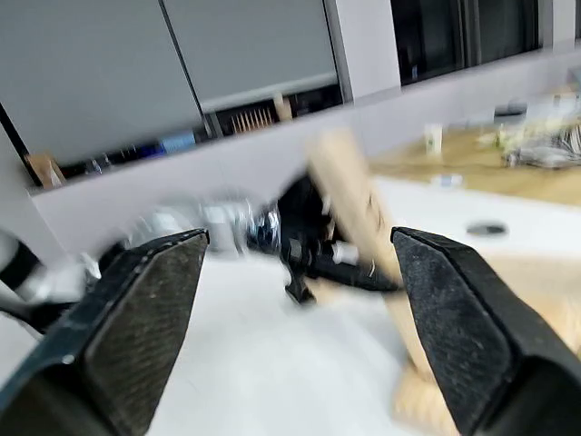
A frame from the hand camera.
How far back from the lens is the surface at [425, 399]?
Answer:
8.7 in
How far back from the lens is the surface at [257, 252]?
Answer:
10.0 in
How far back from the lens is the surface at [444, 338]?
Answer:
2.7 in
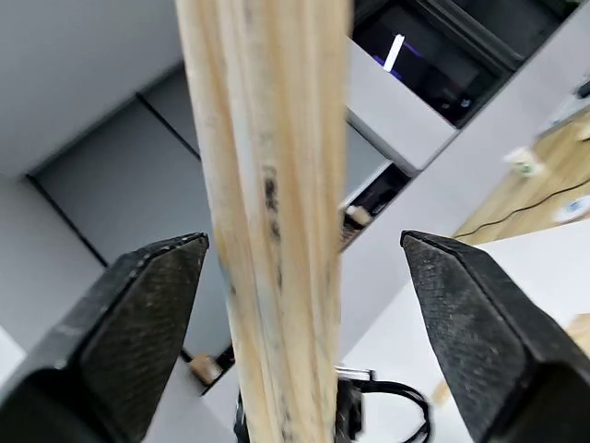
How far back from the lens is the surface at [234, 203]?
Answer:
3.0 in
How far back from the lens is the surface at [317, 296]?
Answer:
3.4 in
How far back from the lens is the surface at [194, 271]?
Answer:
3.4 in
